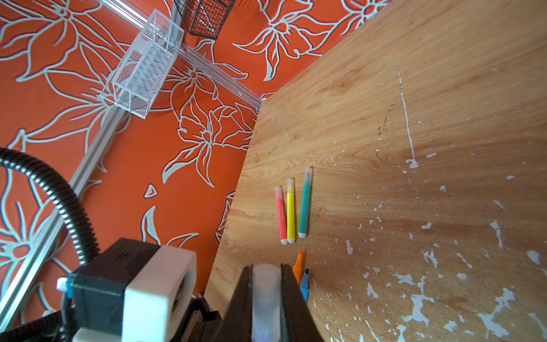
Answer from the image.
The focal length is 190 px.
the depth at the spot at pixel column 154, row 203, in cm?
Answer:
I'd say 60.9 centimetres.
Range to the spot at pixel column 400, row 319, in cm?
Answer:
I'd estimate 20.9 centimetres.
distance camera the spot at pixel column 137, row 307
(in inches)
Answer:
3.3 inches.
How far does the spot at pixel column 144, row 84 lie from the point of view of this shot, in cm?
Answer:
49.9 centimetres, roughly.
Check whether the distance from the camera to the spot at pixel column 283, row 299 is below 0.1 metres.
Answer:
yes
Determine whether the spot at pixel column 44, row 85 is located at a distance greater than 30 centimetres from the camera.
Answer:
yes
